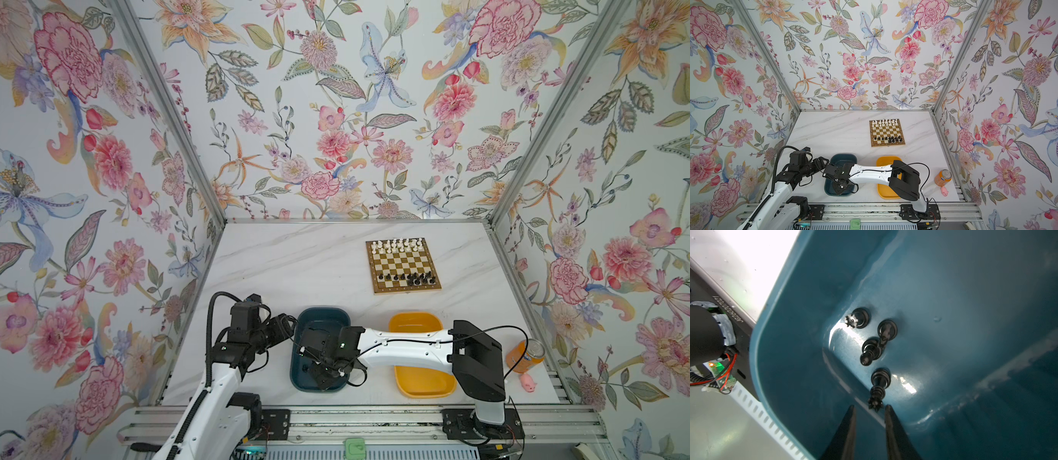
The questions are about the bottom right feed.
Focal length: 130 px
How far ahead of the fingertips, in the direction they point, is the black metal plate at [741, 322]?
85 millimeters
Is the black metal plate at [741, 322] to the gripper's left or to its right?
left
